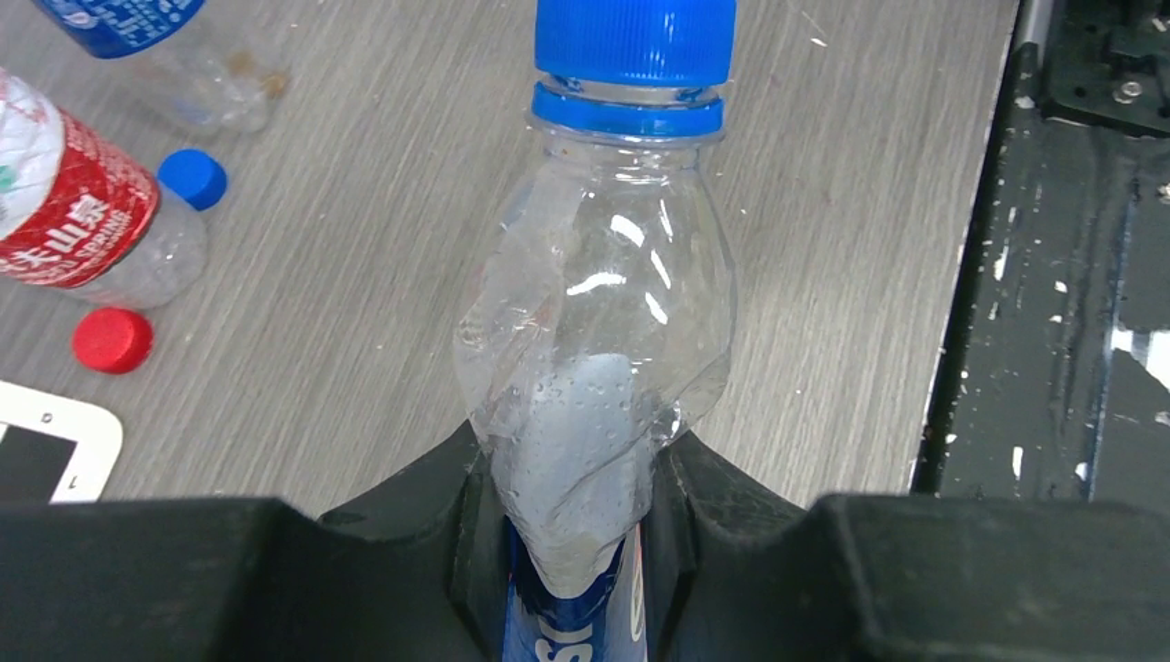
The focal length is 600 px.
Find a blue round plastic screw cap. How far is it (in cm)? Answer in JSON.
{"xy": [192, 173], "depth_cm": 29.9}
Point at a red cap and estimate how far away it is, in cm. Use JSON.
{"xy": [115, 334], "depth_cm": 27.7}
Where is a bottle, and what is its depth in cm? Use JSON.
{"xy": [104, 237], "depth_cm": 23.7}
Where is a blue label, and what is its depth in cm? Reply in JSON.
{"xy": [115, 28], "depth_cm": 24.1}
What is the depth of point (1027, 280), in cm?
28.3
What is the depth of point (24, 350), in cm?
29.0
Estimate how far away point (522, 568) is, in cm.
10.6
